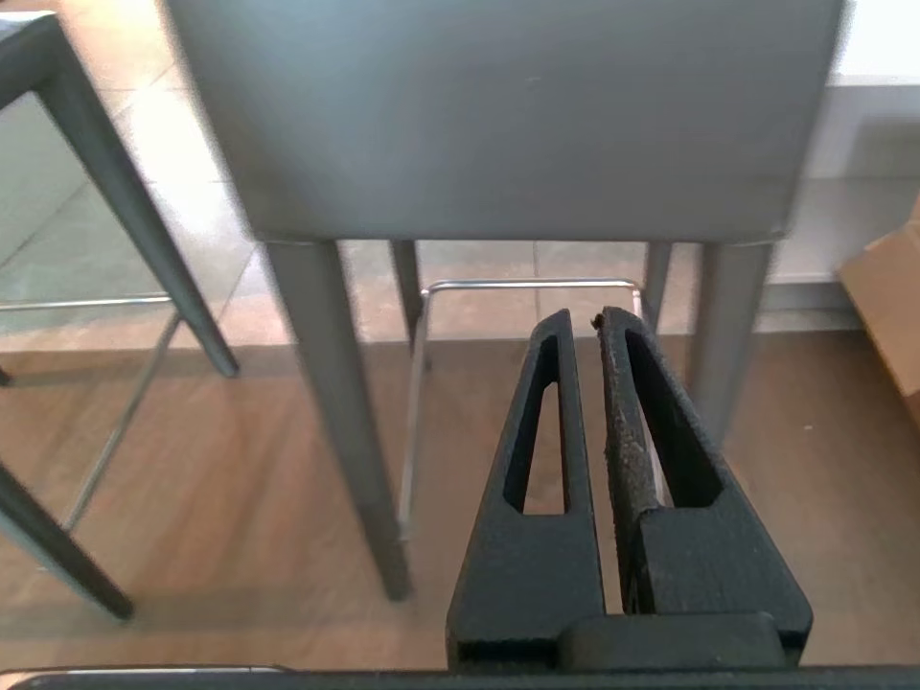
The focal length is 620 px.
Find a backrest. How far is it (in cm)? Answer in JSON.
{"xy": [423, 118], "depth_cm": 35.0}
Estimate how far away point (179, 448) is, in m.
0.923
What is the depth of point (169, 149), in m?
1.574
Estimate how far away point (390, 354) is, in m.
1.061
